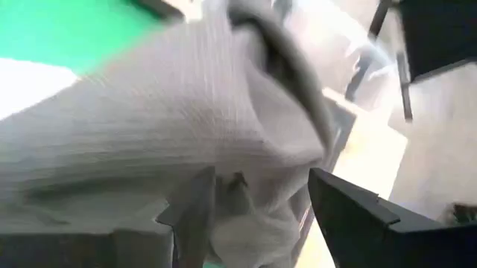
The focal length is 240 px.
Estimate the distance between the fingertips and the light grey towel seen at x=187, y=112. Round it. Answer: roughly 6 centimetres
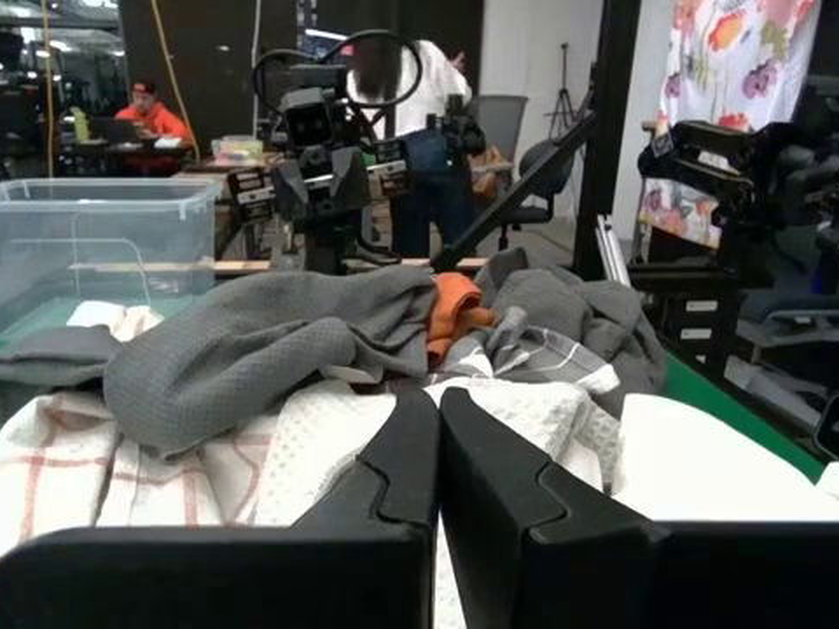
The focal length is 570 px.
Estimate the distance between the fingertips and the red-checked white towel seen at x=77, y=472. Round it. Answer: roughly 27 centimetres
